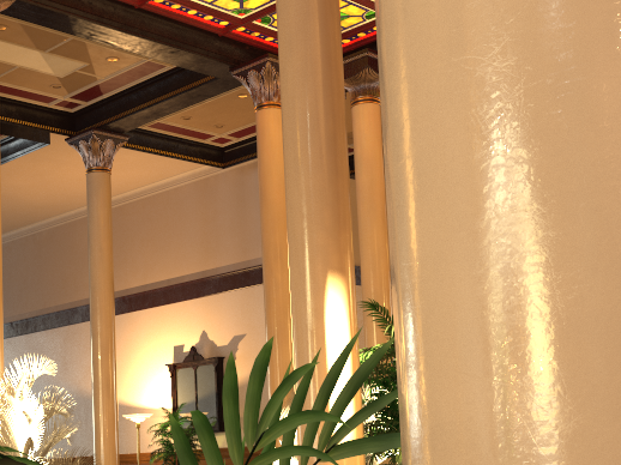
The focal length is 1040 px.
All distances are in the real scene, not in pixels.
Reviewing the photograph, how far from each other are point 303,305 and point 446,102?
469 cm

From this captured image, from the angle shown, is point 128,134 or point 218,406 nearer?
point 128,134

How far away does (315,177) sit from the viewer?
5.53m

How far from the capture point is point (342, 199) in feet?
18.2

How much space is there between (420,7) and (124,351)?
63.6ft

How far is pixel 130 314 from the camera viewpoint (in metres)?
19.7

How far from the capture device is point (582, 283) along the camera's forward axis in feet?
2.21

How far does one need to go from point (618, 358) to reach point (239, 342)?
1712cm

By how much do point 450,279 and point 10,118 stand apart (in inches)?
563

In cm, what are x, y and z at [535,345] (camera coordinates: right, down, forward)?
(15, 7, 68)

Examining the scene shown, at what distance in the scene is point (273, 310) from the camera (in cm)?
1219

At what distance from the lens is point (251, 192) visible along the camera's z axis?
58.6 feet

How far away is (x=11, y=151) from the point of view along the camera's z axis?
1596 centimetres

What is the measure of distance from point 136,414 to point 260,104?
23.9 ft

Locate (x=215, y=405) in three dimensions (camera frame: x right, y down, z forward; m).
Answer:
(-1.58, 2.99, 17.73)

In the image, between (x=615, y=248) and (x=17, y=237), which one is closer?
(x=615, y=248)

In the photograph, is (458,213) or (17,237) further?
(17,237)

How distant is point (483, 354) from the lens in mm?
707

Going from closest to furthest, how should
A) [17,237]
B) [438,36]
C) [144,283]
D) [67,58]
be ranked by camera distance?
[438,36] → [67,58] → [144,283] → [17,237]

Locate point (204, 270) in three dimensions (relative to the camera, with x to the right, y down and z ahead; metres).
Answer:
(-1.85, 0.68, 18.41)

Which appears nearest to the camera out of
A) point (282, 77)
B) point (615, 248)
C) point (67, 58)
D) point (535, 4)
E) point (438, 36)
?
point (615, 248)

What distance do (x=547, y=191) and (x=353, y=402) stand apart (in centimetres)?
473

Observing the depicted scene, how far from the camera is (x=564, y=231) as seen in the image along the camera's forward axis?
685 millimetres
